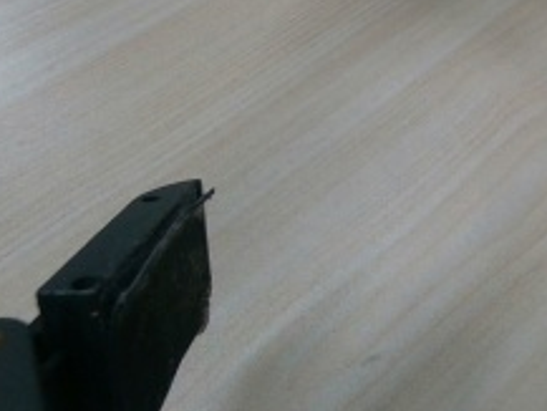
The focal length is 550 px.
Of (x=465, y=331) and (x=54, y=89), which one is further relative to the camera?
(x=54, y=89)

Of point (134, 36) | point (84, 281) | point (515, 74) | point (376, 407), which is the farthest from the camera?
point (134, 36)

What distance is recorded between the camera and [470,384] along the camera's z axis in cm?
11.9

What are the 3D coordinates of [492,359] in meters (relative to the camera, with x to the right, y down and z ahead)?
(0.050, 0.035, 0.121)

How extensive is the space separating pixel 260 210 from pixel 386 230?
0.034 metres

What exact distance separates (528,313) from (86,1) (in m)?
0.179

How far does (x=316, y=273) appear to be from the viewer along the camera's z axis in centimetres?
13.8

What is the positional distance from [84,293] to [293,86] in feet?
0.384

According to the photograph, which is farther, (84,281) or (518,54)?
(518,54)

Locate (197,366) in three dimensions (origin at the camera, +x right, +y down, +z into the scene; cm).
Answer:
(-1.6, 3.6, 13.0)

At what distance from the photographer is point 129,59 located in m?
0.185

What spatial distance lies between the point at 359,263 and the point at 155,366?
69 mm

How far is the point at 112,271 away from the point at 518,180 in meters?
0.115

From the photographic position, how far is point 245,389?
0.126m

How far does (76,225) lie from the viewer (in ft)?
0.503

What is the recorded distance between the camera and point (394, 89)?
16.7cm

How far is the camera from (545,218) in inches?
5.42

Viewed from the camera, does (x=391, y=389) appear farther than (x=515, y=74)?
No

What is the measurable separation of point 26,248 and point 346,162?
0.086m

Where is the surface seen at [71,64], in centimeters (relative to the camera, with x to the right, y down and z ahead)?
(-6.4, -4.6, 18.7)

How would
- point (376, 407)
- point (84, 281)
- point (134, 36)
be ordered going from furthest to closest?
point (134, 36) → point (376, 407) → point (84, 281)

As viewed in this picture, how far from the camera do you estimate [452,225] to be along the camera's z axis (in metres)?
0.140

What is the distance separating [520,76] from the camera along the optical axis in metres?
0.164
